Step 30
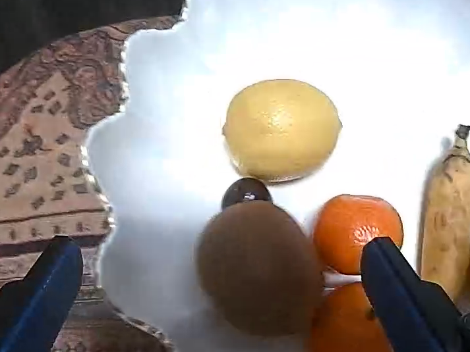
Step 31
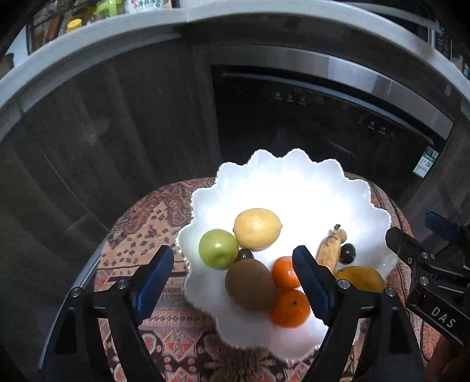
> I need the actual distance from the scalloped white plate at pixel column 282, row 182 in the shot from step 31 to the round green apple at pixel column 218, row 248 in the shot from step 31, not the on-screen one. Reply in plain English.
The distance of the scalloped white plate at pixel column 282, row 182 in the shot from step 31 from the round green apple at pixel column 218, row 248 in the shot from step 31 is about 14.8 cm.
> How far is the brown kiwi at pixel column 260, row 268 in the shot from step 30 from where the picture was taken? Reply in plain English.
From the lens, the brown kiwi at pixel column 260, row 268 in the shot from step 30 is about 15.4 cm away.
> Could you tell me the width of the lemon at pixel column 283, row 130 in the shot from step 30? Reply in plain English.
From the image, the width of the lemon at pixel column 283, row 130 in the shot from step 30 is estimated at 6.1 cm.
